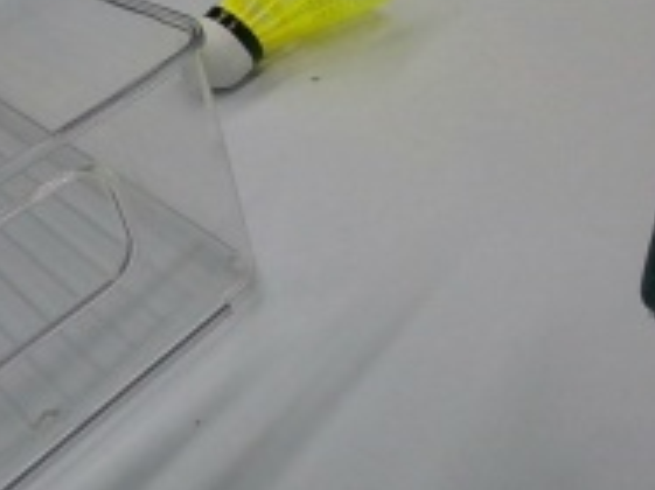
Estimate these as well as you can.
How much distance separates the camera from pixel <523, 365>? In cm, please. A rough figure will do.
Approximately 19cm.

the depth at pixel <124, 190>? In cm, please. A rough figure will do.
Approximately 16cm.

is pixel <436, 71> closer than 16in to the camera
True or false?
True.

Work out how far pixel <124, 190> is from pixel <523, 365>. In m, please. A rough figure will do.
Approximately 0.10m.

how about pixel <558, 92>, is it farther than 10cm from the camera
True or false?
True.

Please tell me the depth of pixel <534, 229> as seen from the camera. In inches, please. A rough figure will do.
Approximately 9in.

